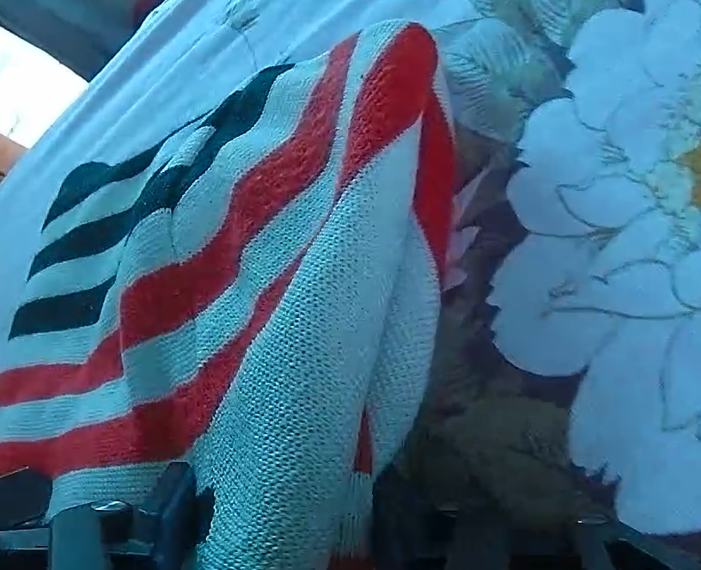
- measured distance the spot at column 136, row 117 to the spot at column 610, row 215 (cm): 34.6
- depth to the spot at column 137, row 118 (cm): 39.8
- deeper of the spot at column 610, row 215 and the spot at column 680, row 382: spot at column 610, row 215
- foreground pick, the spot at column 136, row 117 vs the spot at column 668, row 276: spot at column 668, row 276
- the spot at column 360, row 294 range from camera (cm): 11.7
